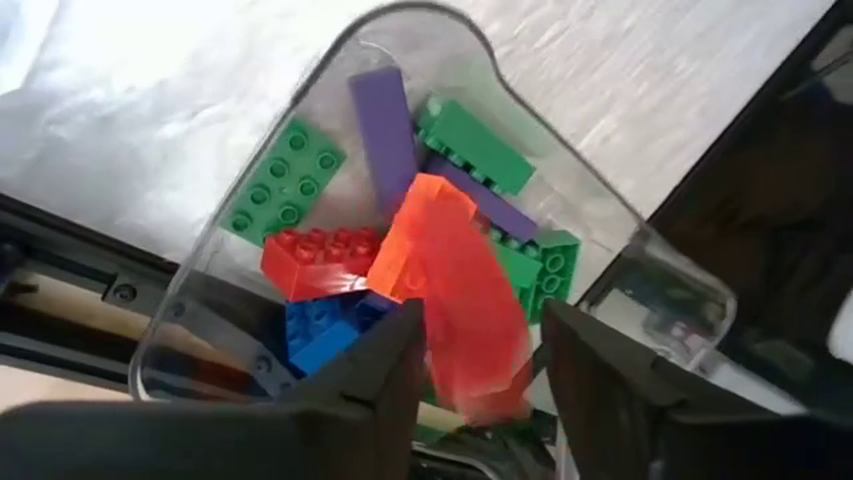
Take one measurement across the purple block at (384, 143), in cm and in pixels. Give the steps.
Physical span ≈ 2.6 cm
Edges: (364, 148), (413, 136)
Span in pixels = √((413 - 364)² + (148 - 136)²) = 50 px
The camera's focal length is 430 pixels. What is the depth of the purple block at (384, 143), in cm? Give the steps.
Distance from the camera = focal length · physical span / span in pixels = 430 · 2.6 / 50 = 22.4 cm
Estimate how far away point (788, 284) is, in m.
0.667
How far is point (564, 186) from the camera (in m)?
0.292
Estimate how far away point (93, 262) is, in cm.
20.3
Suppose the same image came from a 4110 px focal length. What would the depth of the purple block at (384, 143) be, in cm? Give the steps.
Distance from the camera = focal length · physical span / span in pixels = 4110 · 2.6 / 50 = 213.7 cm
